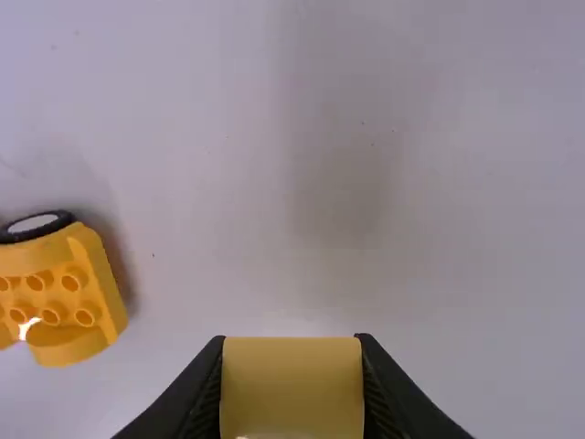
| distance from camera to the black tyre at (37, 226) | 132 mm |
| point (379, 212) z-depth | 129 mm |
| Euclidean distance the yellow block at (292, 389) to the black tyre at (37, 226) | 114 mm |
